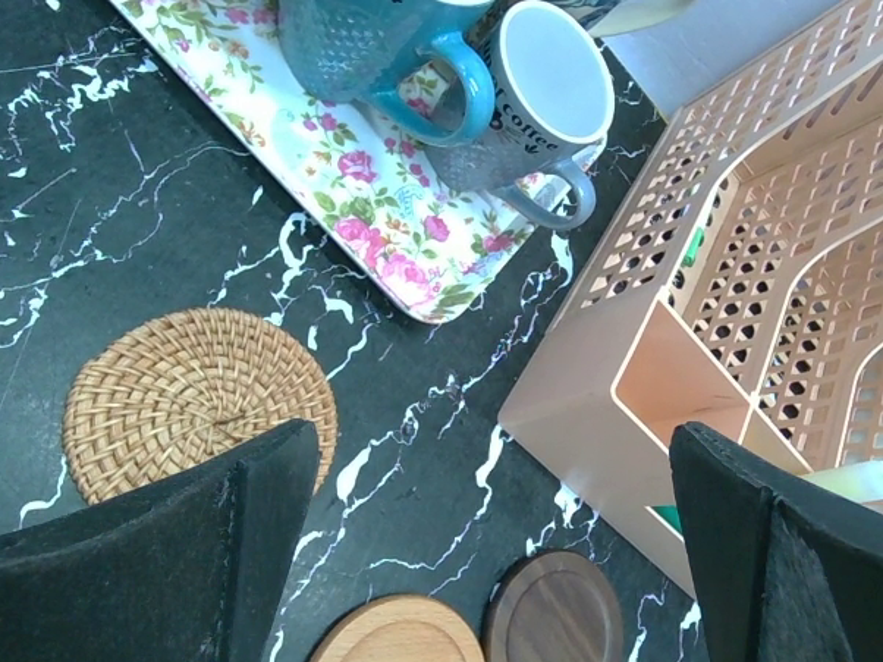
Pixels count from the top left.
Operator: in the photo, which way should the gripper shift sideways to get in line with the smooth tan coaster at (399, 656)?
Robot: left
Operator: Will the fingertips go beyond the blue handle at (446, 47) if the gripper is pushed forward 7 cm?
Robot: no
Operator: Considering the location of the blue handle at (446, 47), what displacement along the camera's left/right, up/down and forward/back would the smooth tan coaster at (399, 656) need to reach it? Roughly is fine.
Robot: right 2 cm, up 26 cm and back 2 cm
